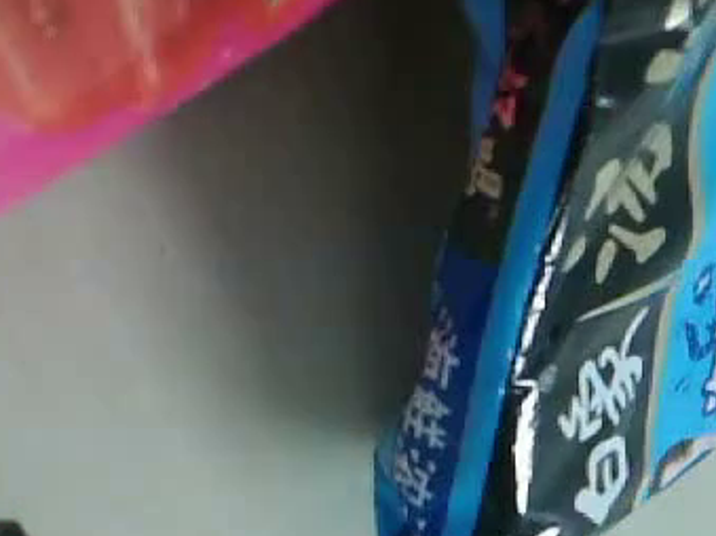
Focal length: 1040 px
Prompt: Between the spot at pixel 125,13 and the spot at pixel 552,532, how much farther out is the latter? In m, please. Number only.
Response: 0.069

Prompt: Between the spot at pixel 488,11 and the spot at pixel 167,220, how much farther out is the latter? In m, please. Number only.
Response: 0.032

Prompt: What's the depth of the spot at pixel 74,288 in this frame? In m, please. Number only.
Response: 0.166

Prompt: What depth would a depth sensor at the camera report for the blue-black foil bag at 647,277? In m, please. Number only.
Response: 0.166

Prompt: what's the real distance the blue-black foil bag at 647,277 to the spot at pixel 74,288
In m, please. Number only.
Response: 0.091

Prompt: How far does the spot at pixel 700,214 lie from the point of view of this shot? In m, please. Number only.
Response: 0.171

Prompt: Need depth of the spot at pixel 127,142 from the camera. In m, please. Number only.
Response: 0.174

